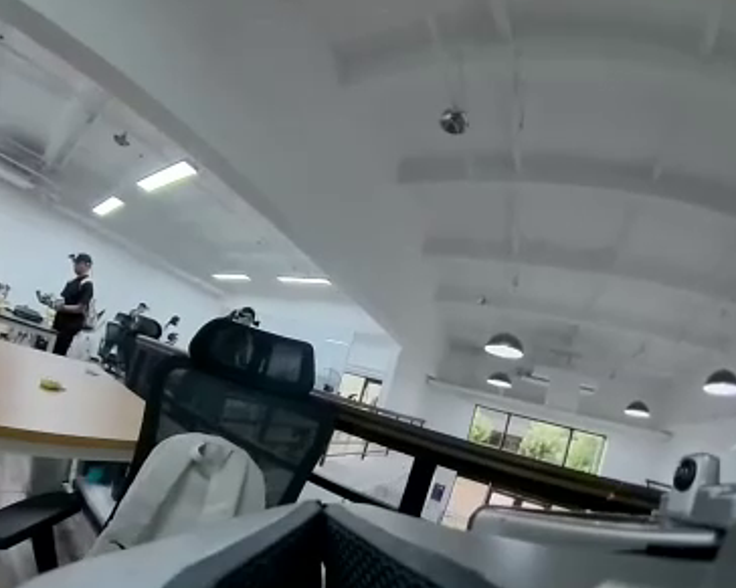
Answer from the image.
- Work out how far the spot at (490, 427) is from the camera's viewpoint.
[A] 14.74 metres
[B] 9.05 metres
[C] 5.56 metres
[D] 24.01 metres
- C
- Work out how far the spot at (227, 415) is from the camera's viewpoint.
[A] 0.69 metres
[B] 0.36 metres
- A
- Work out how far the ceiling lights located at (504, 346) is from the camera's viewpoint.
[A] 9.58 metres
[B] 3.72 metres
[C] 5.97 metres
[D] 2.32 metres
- B
